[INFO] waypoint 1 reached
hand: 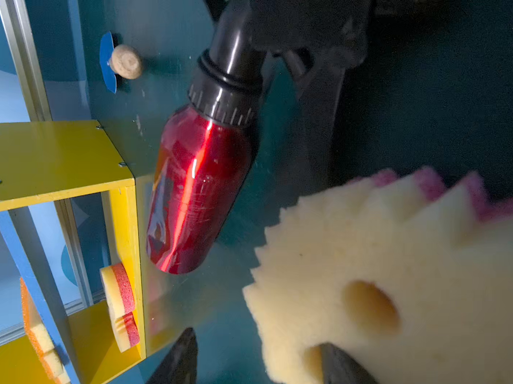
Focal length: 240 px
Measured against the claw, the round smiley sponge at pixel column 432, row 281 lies right.
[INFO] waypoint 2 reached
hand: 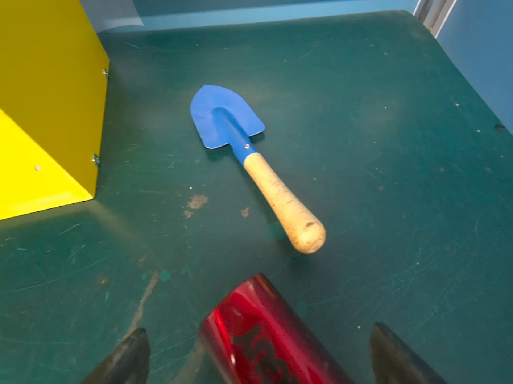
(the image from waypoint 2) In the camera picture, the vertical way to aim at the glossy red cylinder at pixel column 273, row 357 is down.
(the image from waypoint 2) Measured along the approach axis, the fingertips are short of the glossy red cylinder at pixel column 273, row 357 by 7 mm.
